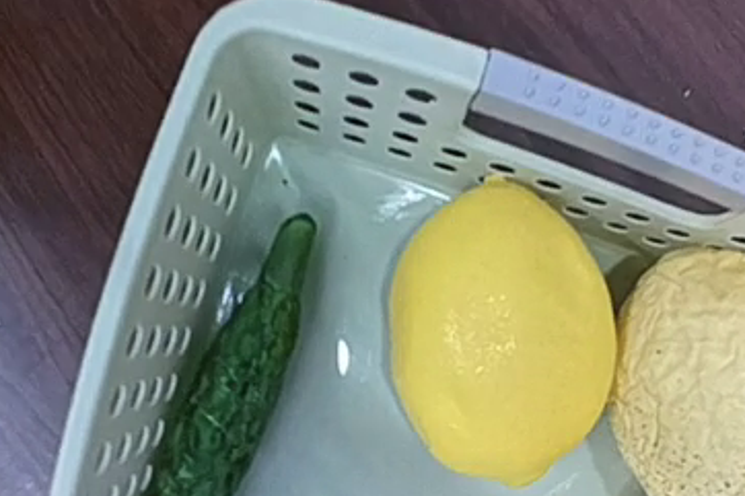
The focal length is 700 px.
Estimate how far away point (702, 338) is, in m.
0.177
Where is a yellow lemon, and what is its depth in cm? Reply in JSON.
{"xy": [501, 309], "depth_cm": 17.9}
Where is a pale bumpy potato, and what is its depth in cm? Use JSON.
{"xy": [717, 396], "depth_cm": 17.2}
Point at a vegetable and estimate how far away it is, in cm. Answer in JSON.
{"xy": [227, 408], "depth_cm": 19.8}
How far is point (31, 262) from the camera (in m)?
0.222
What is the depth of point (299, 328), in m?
0.214
